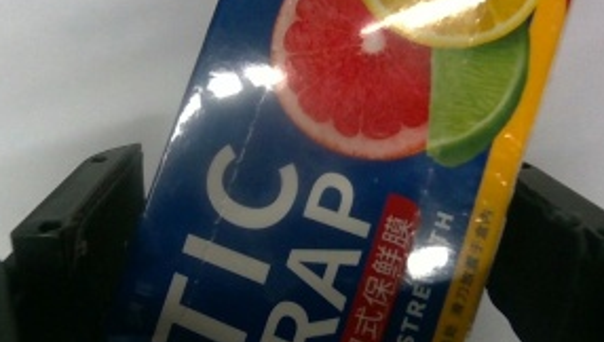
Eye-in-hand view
Q1. Range to the box near <355, 146>? No need to be exact. Not visible? Then just say 'N/A'.
A1. about 7 centimeters

